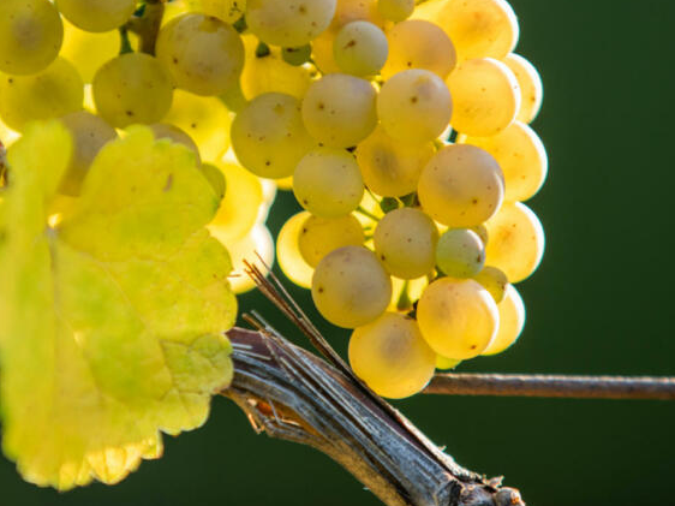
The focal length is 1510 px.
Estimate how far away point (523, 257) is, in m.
0.244
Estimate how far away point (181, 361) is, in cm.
20.9
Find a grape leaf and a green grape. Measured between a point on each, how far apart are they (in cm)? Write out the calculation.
Grape leaf: at (97, 307), depth ≈ 20.5 cm
Green grape: at (290, 4), depth ≈ 22.8 cm
Offset in the image plane ≈ 5.0 cm
Depth offset = 22.8 − 20.5 = 2.3 cm
Total distance = √(offset in the image plane² + depth offset²) = √(5.0² + 2.3²) = 5.5 cm
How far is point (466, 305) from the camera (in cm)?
22.6
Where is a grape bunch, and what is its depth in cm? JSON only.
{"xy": [302, 53], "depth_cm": 24.2}
